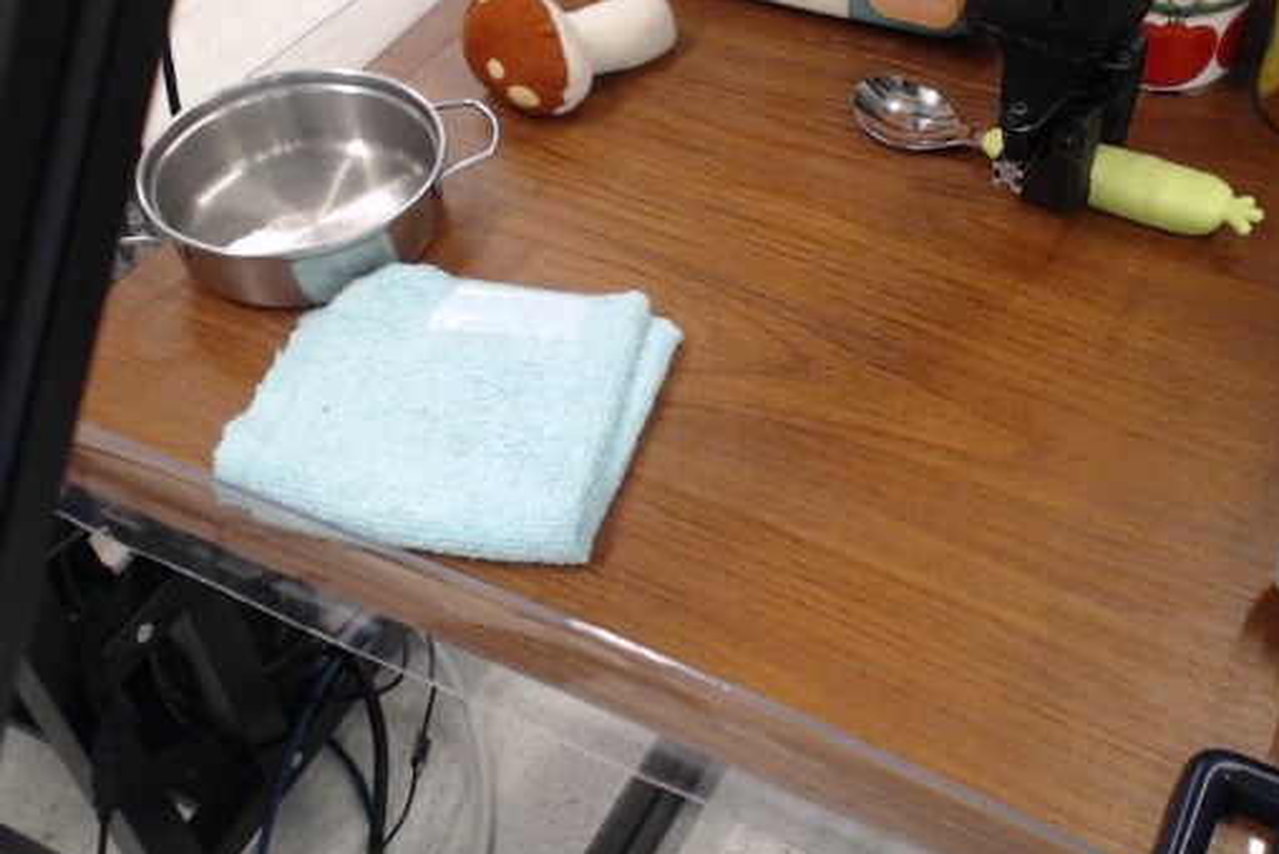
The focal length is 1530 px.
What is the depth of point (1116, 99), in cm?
51.2
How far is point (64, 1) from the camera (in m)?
0.152
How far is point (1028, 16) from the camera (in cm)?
47.0
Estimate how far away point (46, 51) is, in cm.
15.3
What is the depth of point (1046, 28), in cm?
47.0
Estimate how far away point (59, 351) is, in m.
0.168
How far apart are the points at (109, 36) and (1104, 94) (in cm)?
39.8
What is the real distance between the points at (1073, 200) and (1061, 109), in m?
0.040
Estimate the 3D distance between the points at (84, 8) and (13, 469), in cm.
5.2
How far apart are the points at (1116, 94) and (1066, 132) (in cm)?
4.5
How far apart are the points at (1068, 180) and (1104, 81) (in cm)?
4.2
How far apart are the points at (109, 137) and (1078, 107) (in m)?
0.357
